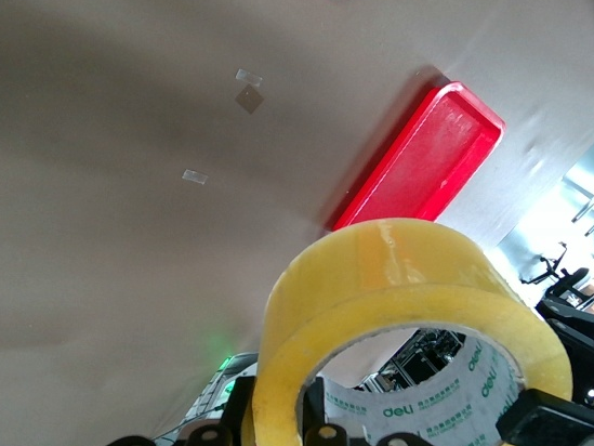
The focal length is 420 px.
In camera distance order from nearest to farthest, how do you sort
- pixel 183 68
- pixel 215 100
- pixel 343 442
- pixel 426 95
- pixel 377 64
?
pixel 343 442 → pixel 183 68 → pixel 215 100 → pixel 377 64 → pixel 426 95

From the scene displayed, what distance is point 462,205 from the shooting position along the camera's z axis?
0.988m

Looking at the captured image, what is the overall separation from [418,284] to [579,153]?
134.8cm

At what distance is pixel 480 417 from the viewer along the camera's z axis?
16.2 centimetres

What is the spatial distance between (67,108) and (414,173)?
22.15 inches

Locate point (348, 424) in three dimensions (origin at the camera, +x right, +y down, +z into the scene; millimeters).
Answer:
(20, 78, 157)

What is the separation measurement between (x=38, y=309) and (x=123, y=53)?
1.087 ft

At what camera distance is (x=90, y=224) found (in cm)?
48.0

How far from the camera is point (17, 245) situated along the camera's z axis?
1.468 ft

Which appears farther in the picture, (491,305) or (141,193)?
(141,193)

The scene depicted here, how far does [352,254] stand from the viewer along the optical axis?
0.456 ft

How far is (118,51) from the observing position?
383mm

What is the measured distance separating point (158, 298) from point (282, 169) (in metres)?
0.265

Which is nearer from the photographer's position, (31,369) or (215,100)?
(215,100)

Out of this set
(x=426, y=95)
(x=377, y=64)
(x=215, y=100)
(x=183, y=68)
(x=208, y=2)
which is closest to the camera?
(x=208, y=2)

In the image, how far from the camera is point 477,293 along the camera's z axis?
11.8 cm

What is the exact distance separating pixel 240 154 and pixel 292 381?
1.404ft

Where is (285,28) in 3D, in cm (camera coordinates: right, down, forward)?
(-1.2, -20.7, 45.5)

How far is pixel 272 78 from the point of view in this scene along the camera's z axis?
0.486m

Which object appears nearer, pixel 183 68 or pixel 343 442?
pixel 343 442

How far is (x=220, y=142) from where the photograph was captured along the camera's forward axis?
504 millimetres

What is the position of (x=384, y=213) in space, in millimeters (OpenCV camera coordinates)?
(166, -17, 793)

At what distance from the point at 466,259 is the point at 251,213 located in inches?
19.47
